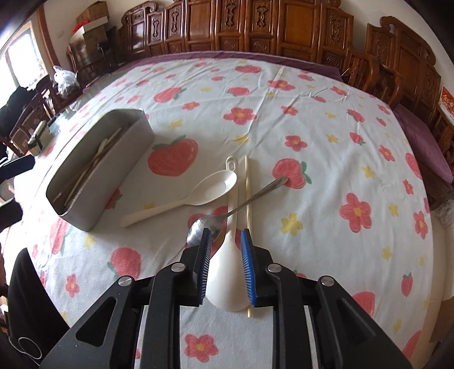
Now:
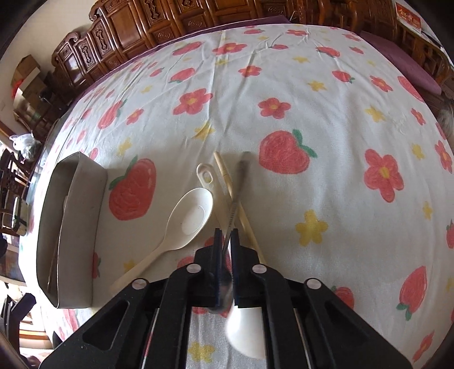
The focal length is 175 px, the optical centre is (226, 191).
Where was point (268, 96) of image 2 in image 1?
[294, 134]
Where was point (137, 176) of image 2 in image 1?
[181, 148]
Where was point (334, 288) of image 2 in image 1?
[295, 271]
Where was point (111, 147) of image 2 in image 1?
[163, 119]
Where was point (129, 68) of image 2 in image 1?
[193, 62]
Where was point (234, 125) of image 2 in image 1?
[264, 143]
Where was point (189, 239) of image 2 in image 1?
[207, 201]
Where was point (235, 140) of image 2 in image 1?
[261, 153]
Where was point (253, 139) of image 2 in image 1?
[273, 157]
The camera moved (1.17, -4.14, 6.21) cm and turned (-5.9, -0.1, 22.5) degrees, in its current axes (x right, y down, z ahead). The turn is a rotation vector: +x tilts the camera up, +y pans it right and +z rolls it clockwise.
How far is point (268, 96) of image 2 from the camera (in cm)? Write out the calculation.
In image 1: (294, 134)
Lens distortion: too large to triangulate
Depth ≈ 18.2 cm
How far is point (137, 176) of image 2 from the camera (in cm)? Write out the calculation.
In image 1: (181, 148)
Lens distortion: too large to triangulate
Depth ≈ 18.6 cm
